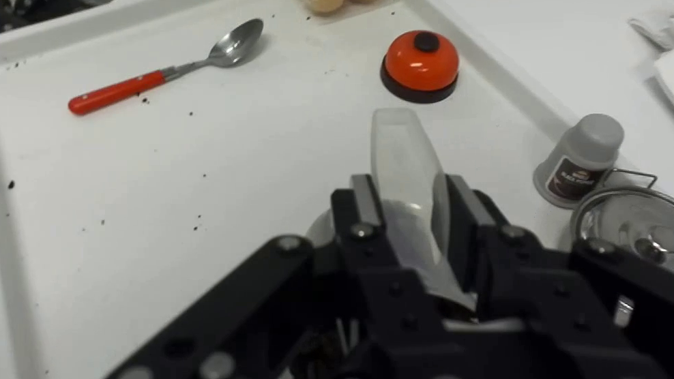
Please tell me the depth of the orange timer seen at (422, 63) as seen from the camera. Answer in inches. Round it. 17in
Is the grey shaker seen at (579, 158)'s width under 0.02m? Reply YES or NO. NO
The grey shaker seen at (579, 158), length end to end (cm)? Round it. 8cm
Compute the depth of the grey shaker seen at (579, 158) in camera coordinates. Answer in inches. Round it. 14in
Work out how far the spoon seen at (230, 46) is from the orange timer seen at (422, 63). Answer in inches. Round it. 7in
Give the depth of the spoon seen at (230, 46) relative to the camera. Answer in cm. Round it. 48cm
